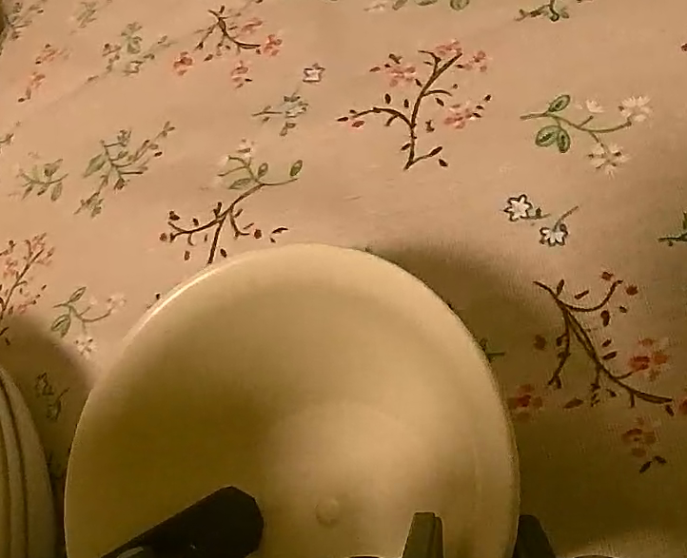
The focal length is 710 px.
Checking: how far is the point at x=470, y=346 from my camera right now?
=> 13.7 cm from the camera.
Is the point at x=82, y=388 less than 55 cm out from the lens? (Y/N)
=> Y
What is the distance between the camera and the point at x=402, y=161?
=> Somewhere near 24.4 cm.
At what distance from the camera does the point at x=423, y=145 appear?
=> Somewhere near 24.3 cm.
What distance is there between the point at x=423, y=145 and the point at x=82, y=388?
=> Roughly 16.1 cm.
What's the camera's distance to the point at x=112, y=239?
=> The camera is 29.1 cm from the point at x=112, y=239.
